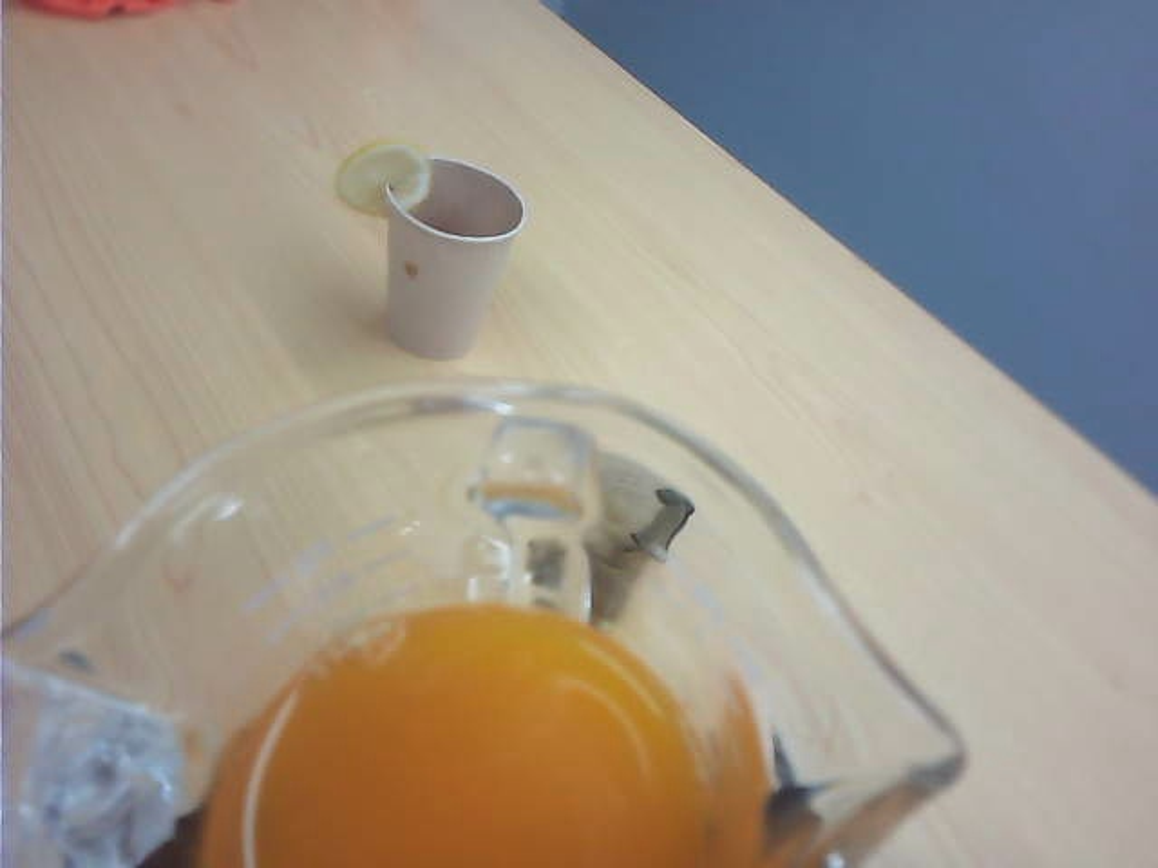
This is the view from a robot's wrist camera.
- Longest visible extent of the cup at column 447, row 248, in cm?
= 10.7
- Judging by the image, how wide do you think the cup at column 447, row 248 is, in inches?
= 2.4
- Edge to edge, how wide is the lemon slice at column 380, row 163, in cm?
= 4.7
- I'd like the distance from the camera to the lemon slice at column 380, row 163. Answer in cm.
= 40.9
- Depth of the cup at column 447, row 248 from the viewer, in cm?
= 41.1
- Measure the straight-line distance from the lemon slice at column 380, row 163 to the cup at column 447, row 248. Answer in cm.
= 5.3
